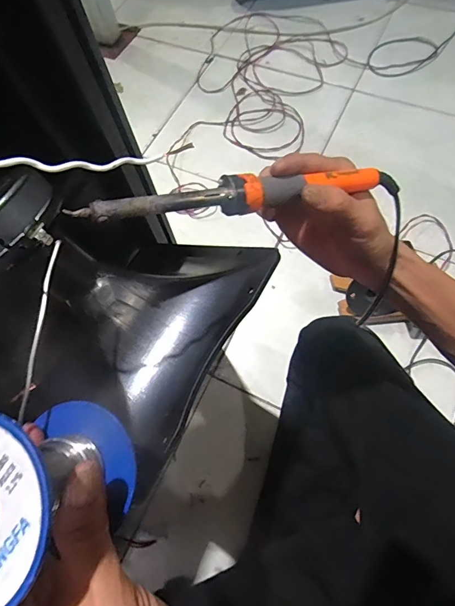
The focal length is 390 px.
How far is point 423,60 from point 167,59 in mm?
671

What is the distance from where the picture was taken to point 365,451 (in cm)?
50.5

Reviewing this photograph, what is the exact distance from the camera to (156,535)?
2.092ft

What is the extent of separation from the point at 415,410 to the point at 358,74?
86.1 cm

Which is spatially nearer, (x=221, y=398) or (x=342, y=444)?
(x=342, y=444)

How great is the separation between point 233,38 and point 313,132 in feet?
1.261

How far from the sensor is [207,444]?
0.683 m

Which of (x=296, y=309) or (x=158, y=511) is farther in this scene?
(x=296, y=309)

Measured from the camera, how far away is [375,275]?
34.0 cm

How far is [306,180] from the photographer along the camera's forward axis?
0.260 metres

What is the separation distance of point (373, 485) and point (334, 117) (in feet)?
2.642

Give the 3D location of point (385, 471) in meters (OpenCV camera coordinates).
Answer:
(0.188, 0.200, 0.491)

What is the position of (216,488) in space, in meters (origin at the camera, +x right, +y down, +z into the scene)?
(-0.018, 0.296, 0.661)

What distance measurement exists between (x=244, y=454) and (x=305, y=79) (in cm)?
90.3

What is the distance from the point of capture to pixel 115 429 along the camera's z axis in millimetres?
191

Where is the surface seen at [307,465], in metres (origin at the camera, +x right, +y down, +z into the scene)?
(0.105, 0.212, 0.542)

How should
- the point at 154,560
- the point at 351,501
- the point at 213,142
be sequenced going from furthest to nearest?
the point at 213,142, the point at 154,560, the point at 351,501

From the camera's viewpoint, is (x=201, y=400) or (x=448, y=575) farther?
(x=201, y=400)

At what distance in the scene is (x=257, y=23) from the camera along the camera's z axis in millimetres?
1032

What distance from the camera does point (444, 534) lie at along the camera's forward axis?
449 millimetres

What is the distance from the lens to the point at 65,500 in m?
0.160

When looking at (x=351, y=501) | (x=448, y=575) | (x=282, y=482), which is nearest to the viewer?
(x=448, y=575)

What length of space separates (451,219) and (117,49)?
1.019 m
